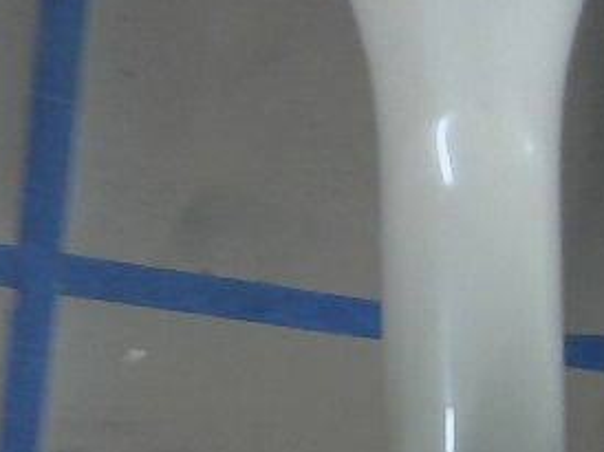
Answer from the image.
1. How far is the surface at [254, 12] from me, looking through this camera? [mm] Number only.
223
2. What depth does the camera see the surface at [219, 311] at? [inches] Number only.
9.6
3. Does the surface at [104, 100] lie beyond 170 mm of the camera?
Yes.
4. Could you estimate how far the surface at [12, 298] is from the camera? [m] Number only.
0.239
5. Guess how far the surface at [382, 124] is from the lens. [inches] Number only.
5.3
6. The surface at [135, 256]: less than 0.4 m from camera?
Yes.
